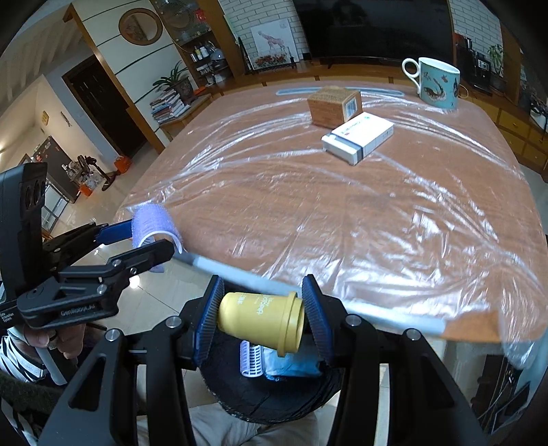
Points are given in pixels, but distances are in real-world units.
What distance separates the spot at x=183, y=328 from the spot at x=349, y=280? Reply in plain English. approx 126 mm
Assess if the spot at x=303, y=63 is at a larger distance from the camera than the spot at x=183, y=328. (yes/no) Yes
Roughly how much farther back than the spot at x=349, y=280 is the spot at x=147, y=70? Reply in plain English. I'd say 1152 mm.
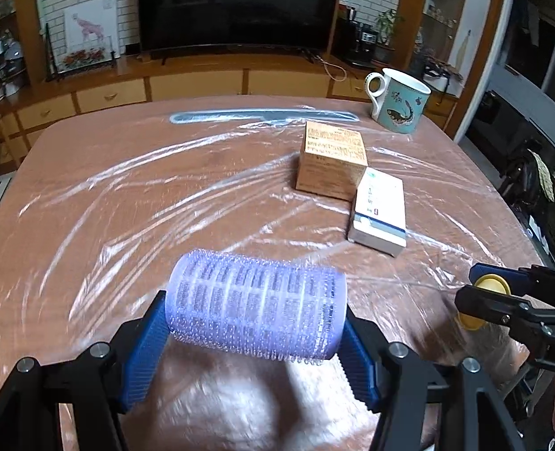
What distance separates the spot at x=167, y=159 from the spot at x=177, y=360? Reply in plain English. approx 197 mm
Assess if the spot at x=405, y=147 is at a larger distance from the camera than the spot at x=152, y=341. (yes/no) Yes
Roughly how much farther back than the spot at x=189, y=262 is the spot at x=167, y=159? Reply in plain English. I'd say 155 mm.
